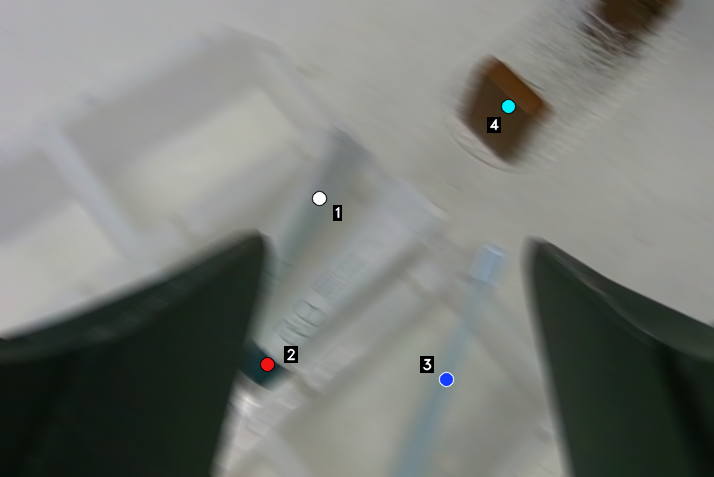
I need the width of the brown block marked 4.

about 5.9 cm

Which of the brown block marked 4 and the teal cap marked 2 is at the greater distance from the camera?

the brown block

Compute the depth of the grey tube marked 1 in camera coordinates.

about 35.5 cm

